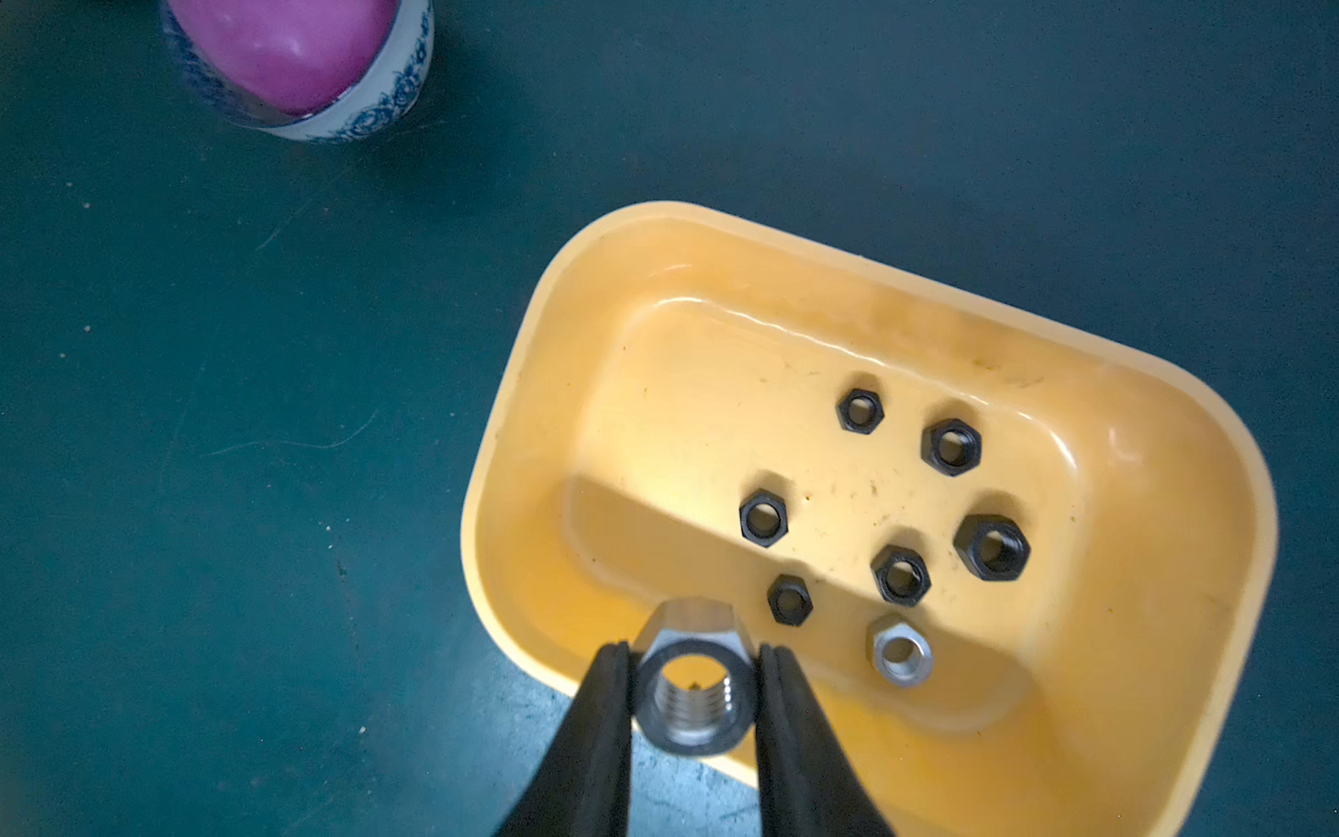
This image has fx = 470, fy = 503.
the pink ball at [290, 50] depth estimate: 0.185 meters
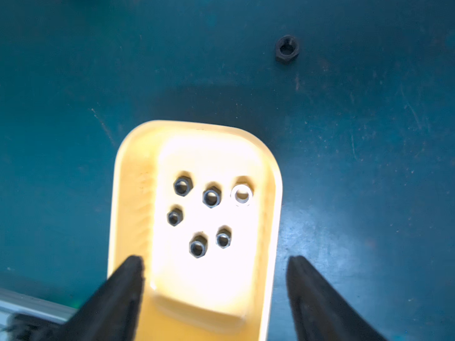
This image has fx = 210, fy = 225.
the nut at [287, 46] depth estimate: 0.228 meters
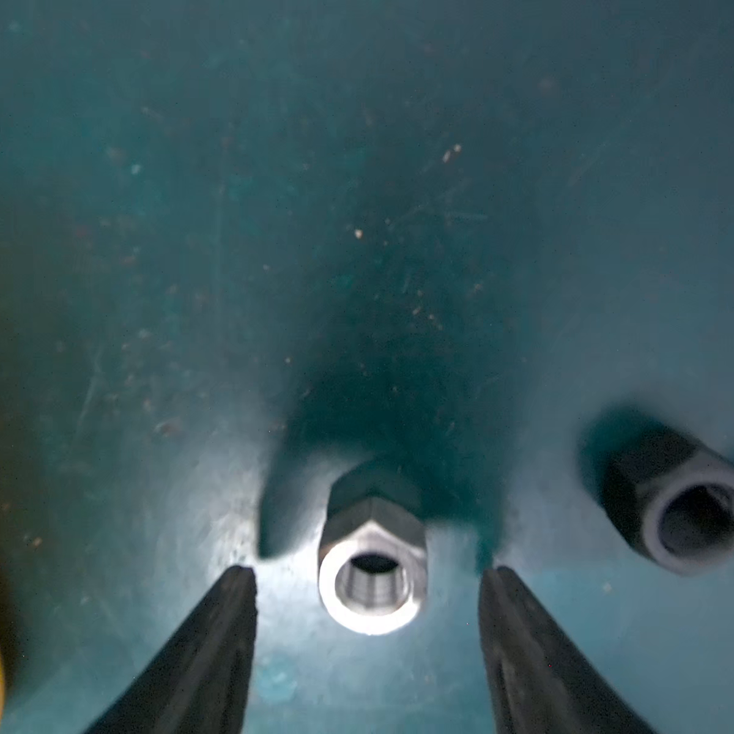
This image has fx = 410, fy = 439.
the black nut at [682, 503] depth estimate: 0.092 meters
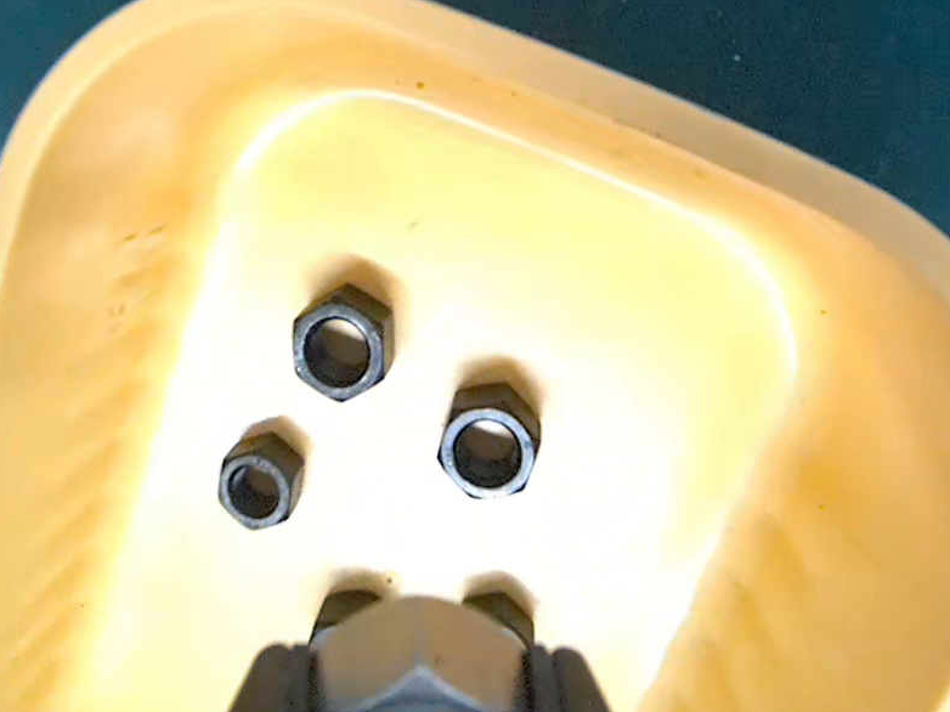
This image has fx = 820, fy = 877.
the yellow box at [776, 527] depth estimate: 0.176 meters
